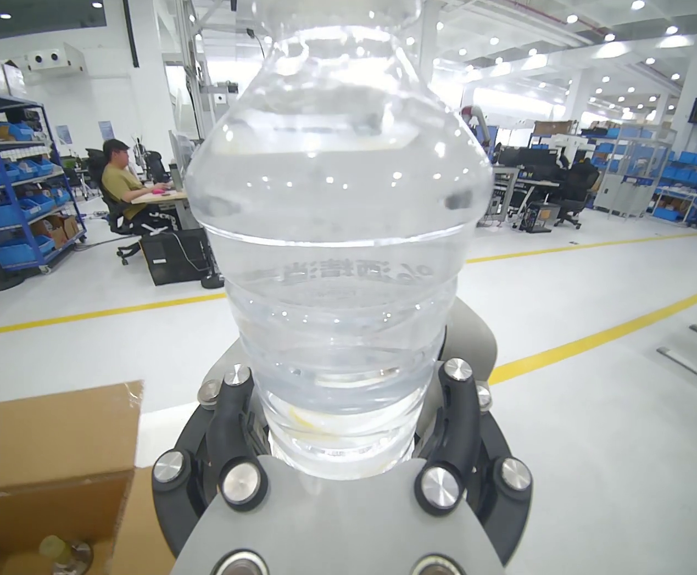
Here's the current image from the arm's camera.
Question: How far away does the point at column 121, row 336 sit from the point where this was shot?
Answer: Close to 5.4 ft.

Question: For this image, determine the depth of the point at column 603, row 539.
Answer: Its depth is about 2.6 ft.

Question: Figure out whether the point at column 534, row 155 or the point at column 573, row 292 is nearer the camera.
Answer: The point at column 573, row 292 is closest.

Question: distance camera the point at column 605, row 391
Answer: 4.4 ft from the camera.

